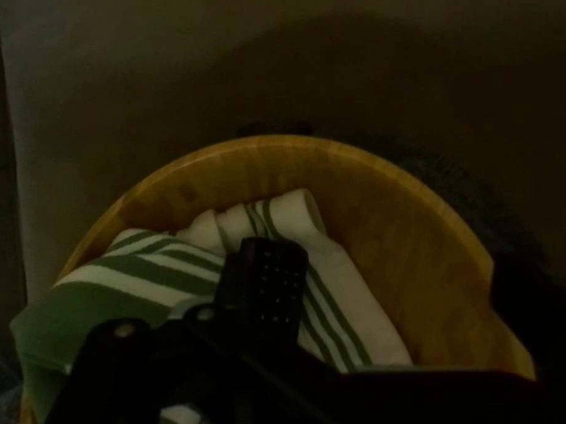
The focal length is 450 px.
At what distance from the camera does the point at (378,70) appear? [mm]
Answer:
I'd say 432mm.
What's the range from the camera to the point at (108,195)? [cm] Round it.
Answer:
About 46cm.
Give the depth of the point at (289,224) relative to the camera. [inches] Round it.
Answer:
12in or so.
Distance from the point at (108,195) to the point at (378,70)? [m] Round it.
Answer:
Approximately 0.29m.
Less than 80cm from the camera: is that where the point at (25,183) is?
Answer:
yep
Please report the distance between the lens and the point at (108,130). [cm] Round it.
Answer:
Looks like 46cm.
